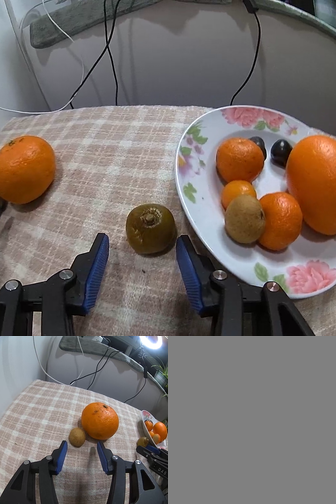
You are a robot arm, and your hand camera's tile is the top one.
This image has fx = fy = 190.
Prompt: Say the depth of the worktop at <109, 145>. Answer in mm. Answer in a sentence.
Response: From the viewpoint of this photo, the worktop at <109, 145> is 198 mm away.

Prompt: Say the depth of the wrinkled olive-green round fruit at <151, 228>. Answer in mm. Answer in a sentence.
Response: From the viewpoint of this photo, the wrinkled olive-green round fruit at <151, 228> is 108 mm away.

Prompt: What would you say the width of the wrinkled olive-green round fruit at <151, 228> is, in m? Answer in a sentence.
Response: The real width of the wrinkled olive-green round fruit at <151, 228> is roughly 0.032 m.

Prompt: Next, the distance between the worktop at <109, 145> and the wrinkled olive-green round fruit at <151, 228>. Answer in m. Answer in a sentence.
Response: From the worktop at <109, 145> to the wrinkled olive-green round fruit at <151, 228> it is 0.122 m.

